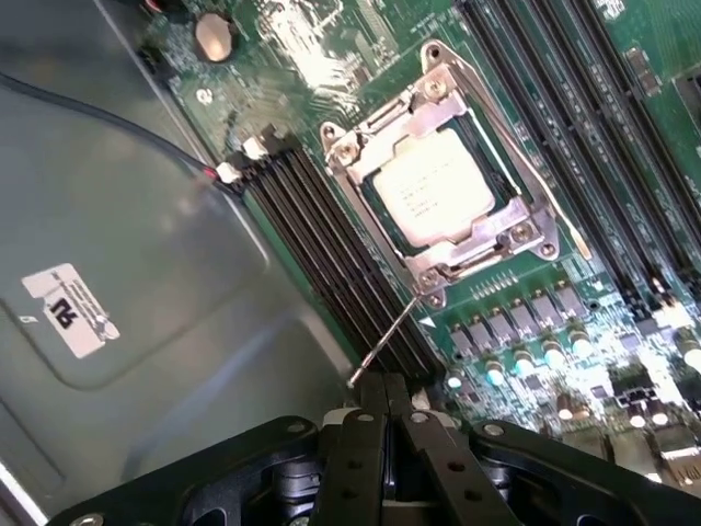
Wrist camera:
Could you estimate how much farther the mobo at (274,99) is from the camera than point (636,226)? In cm, please. 3.8 cm
How far does the camera sit from the cpu at (438,192)? In cm, please. 18.6 cm
Find the distance between point (657,139) and the camera. In cm, please. 15.6 cm
Looking at this photo, what's the depth of point (225,264)? In cm, please. 20.6 cm
